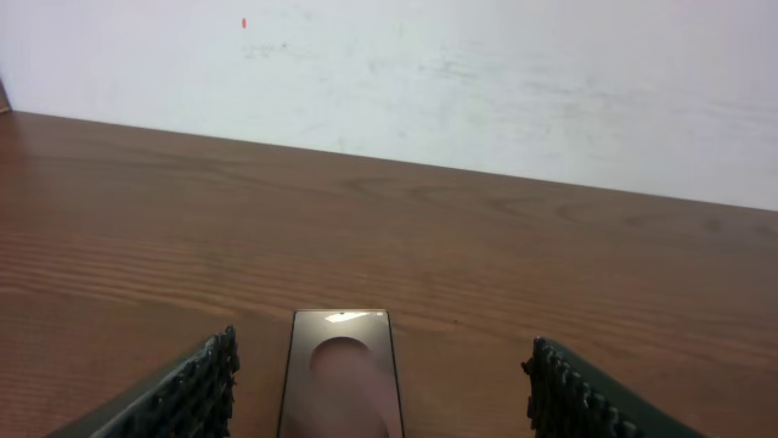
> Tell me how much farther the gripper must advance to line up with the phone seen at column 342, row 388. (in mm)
Approx. 122 millimetres.
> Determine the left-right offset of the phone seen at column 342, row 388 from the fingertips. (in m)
Close to 0.034 metres to the left.
